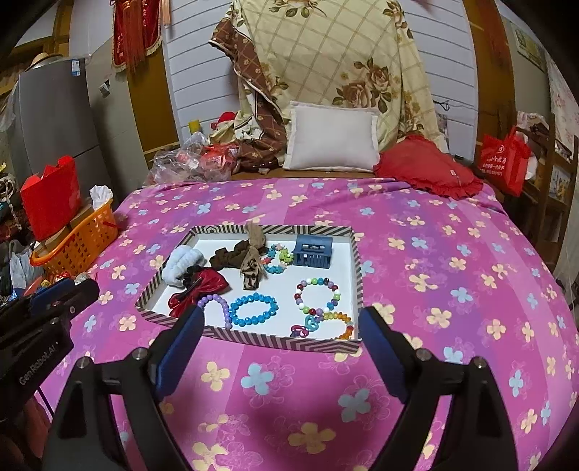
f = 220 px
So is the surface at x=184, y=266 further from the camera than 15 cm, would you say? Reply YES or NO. YES
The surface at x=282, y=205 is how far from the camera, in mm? 548 mm
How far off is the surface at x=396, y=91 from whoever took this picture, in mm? 676 mm
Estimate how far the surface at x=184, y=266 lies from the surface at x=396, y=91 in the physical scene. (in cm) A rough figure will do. 102 cm
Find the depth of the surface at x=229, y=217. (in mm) 540 mm
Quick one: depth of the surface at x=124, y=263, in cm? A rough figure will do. 44 cm
